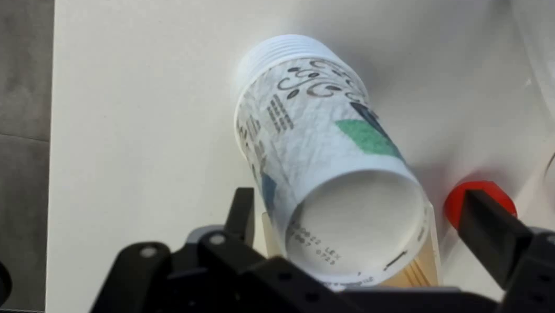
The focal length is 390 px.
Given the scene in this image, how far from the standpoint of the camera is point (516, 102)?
0.333 metres

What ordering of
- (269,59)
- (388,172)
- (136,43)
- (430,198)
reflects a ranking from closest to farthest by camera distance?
(388,172) → (269,59) → (136,43) → (430,198)

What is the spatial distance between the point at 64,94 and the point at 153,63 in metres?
0.065

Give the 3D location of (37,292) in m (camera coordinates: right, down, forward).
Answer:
(-0.864, 0.489, 1.399)

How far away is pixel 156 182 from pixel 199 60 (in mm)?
107

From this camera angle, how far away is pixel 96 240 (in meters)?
0.333

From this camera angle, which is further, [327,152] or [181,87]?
[181,87]

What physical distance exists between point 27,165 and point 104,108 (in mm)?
1096

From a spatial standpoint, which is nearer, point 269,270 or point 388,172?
point 269,270

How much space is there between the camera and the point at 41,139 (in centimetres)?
114.3

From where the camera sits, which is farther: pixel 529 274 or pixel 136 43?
pixel 136 43

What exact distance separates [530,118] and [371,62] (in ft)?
0.545

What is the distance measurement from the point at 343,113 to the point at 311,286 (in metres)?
0.099

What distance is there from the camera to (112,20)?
25.4 cm

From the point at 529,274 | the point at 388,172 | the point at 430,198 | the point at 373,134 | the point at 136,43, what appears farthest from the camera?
the point at 430,198

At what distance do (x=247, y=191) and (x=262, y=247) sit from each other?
0.739ft

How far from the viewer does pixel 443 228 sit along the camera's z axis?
391mm

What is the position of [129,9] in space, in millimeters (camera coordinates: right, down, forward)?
(-96, -95, 253)

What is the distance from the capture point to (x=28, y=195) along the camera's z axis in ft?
4.000

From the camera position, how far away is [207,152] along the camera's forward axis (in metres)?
0.310

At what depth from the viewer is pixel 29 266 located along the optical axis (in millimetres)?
1343

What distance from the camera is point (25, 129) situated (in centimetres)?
112.4

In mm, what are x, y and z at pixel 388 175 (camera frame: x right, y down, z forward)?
(41, 7, 141)
